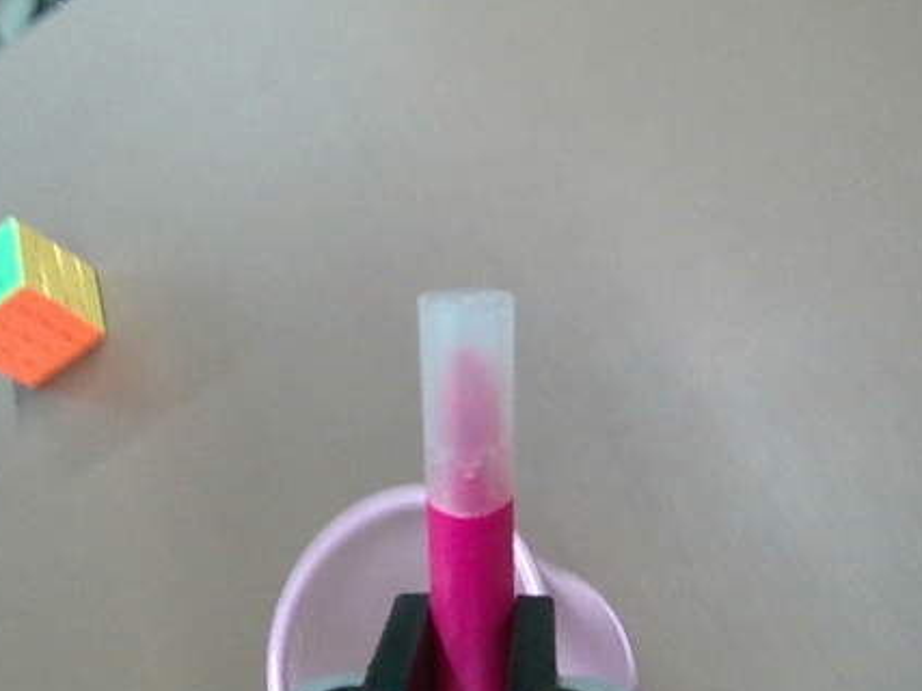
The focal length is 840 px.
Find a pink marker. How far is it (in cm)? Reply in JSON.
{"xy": [465, 324], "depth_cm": 13.1}
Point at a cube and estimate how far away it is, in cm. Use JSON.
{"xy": [18, 296], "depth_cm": 45.5}
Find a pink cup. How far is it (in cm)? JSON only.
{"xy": [370, 556], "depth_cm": 27.3}
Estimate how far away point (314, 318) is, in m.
0.439
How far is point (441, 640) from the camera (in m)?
0.148
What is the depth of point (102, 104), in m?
0.615
